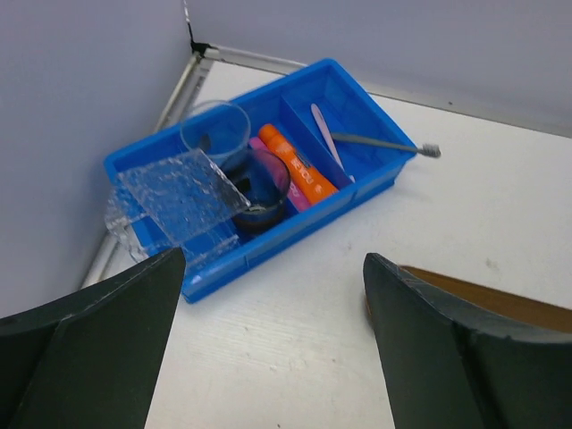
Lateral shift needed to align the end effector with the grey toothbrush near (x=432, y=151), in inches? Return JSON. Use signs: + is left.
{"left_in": -7.0}
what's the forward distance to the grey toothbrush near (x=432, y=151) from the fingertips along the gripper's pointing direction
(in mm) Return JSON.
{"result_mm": 246}
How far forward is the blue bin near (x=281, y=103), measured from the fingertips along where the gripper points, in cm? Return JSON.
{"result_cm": 36.8}
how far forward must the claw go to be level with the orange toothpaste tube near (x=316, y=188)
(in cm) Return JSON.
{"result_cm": 25.6}
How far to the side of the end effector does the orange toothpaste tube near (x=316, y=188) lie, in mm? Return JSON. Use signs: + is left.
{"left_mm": -46}
